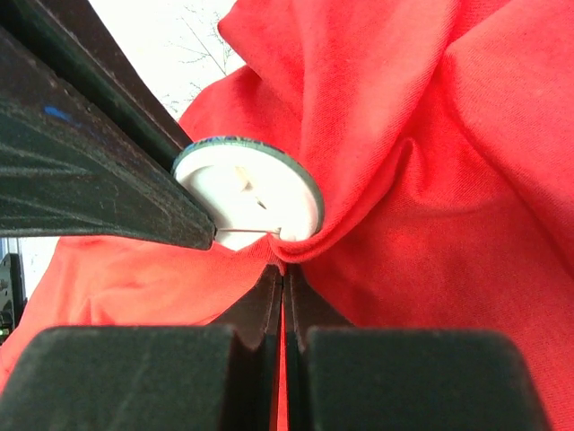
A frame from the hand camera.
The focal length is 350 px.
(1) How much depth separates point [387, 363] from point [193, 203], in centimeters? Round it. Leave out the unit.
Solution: 6
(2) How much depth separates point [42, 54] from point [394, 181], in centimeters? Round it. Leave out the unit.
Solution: 5
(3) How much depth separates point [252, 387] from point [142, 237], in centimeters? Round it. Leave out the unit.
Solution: 5
